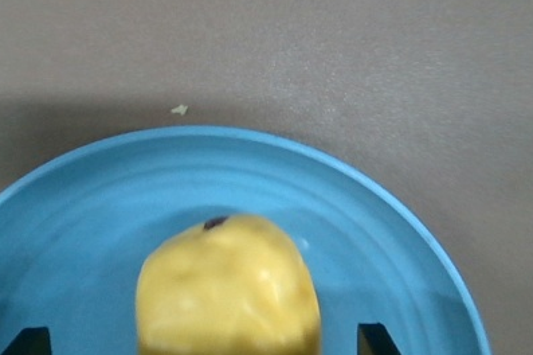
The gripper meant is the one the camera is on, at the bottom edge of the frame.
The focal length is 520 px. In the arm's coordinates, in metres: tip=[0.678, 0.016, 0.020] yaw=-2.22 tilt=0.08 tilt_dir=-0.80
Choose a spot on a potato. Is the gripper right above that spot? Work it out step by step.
Potato: at (228, 350)
Where the gripper would land: (205, 338)
Offset right in the picture ≈ 0.007 m
Offset up in the picture ≈ 0.003 m
Picture right, in the arm's axes = (cos(yaw), sin(yaw)) = (cos(-2.22), sin(-2.22)) = (-0.605, -0.797)
Picture up, in the arm's axes = (-sin(yaw), cos(yaw)) = (0.797, -0.605)
Move = offset right × picture right + offset up × picture up = 0.007 × (-0.605, -0.797) + 0.003 × (0.797, -0.605) = (-0.002, -0.007) m
Goal = tip + move = (0.678, 0.016) + (-0.002, -0.007) = (0.676, 0.009) m
Distance to move = √((-0.002)² + (-0.007)²) = 0.007 m
Lined up (within 0.02 m)? 0.007 < 0.02, so yes
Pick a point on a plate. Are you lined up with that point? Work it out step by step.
Plate: at (50, 254)
Where the gripper would land: (205, 338)
Offset right in the picture ≈ -0.054 m
Offset up in the picture ≈ 0.023 m
Picture right, in the arm's axes = (cos(yaw), sin(yaw)) = (cos(-2.22), sin(-2.22)) = (-0.605, -0.797)
Picture up, in the arm's axes = (-sin(yaw), cos(yaw)) = (0.797, -0.605)
Move = offset right × picture right + offset up × picture up = -0.054 × (-0.605, -0.797) + 0.023 × (0.797, -0.605) = (0.051, 0.029) m
Goal = tip + move = (0.678, 0.016) + (0.051, 0.029) = (0.729, 0.045) m
Distance to move = √(0.051² + 0.029²) = 0.059 m
Lined up (within 0.02 m)? 0.059 ≥ 0.02, so no
